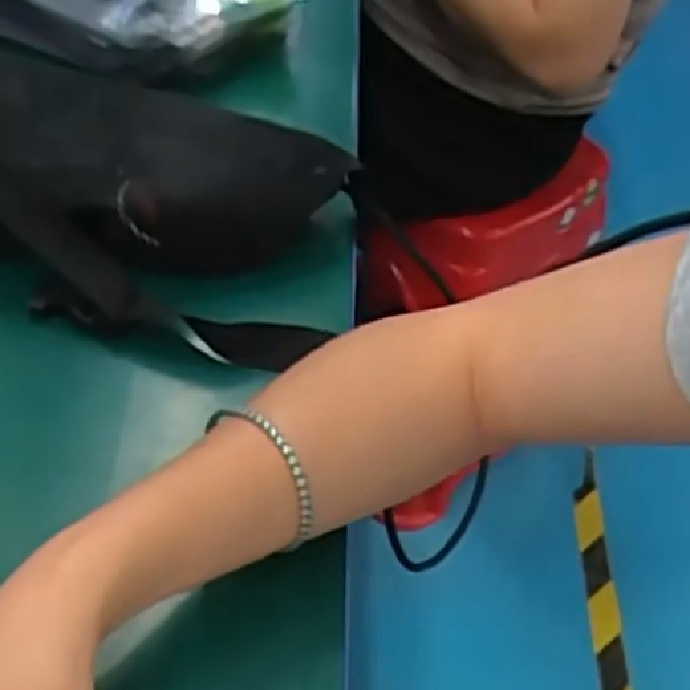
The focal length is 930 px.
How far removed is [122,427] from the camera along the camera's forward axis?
0.45 metres

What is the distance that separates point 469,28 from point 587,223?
1.032ft

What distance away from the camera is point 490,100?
3.149 ft

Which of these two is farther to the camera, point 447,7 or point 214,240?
point 447,7

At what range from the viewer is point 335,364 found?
0.38 meters

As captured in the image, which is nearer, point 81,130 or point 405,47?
point 81,130

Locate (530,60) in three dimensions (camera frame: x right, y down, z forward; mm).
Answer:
(139, -218, 801)

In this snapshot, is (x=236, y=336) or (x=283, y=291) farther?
(x=283, y=291)

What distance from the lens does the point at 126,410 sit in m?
0.46

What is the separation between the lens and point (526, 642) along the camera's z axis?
1144mm

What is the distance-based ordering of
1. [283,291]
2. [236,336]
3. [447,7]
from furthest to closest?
[447,7] → [283,291] → [236,336]

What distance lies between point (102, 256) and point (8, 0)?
26.8 centimetres

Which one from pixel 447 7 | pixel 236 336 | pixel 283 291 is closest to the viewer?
pixel 236 336

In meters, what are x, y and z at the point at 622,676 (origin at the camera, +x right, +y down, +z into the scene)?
(0.344, 0.417, 1.196)

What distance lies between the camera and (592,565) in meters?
1.26

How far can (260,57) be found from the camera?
27.69 inches

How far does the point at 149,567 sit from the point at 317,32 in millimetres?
522

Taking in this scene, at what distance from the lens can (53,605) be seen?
273 millimetres

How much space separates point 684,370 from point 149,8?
45.0 cm

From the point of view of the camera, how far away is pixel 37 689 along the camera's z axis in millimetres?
262

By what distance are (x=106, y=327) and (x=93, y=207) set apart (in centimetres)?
6.0

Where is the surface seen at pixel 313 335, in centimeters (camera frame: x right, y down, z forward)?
(-1.7, -0.4, 48.6)

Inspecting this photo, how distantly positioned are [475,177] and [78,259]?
1.994 feet
